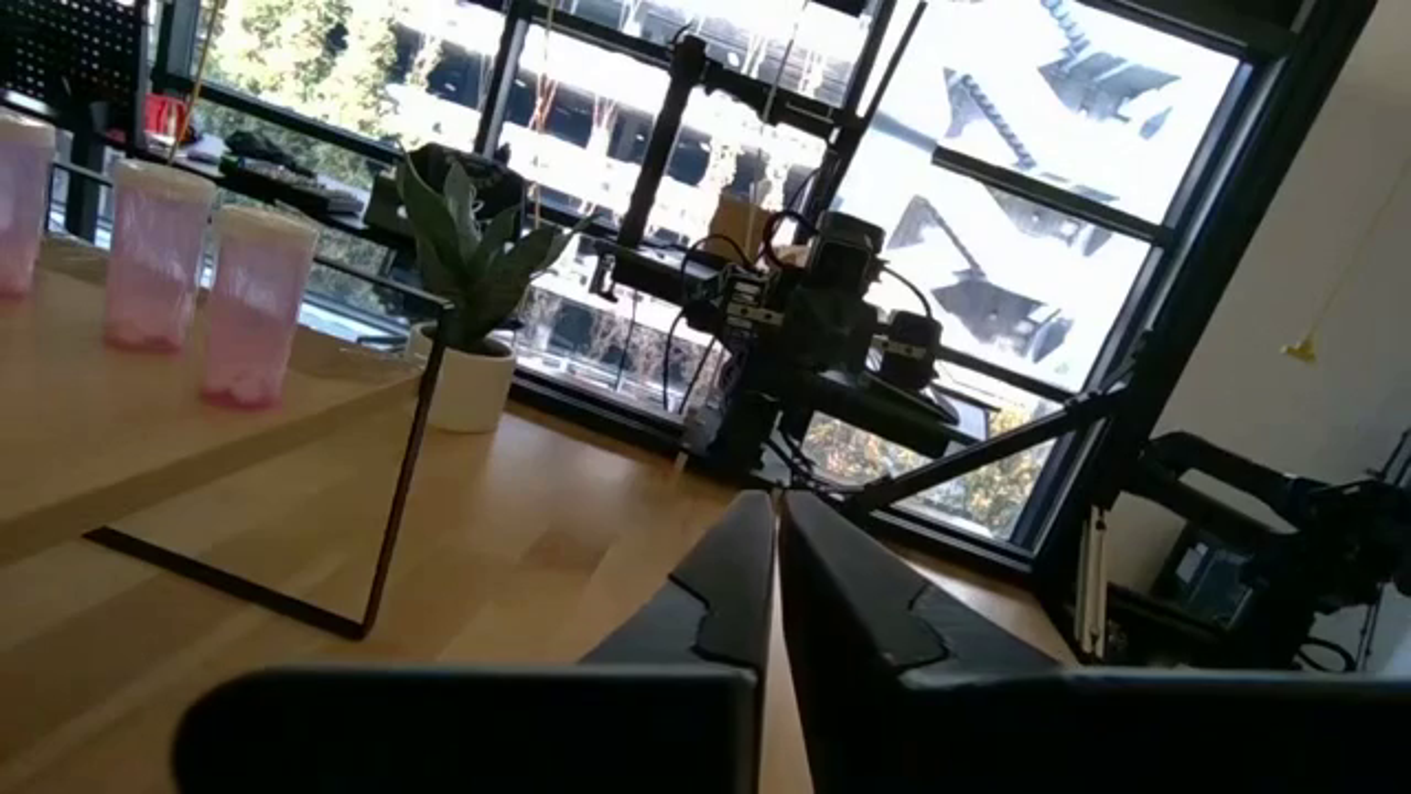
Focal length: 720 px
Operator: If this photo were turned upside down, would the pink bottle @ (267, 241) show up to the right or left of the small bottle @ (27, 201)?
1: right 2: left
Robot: 2
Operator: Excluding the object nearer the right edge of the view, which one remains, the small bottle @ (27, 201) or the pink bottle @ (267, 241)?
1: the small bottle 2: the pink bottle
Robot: 1
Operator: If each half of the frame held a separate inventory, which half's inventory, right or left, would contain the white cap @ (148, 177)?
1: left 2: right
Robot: 1
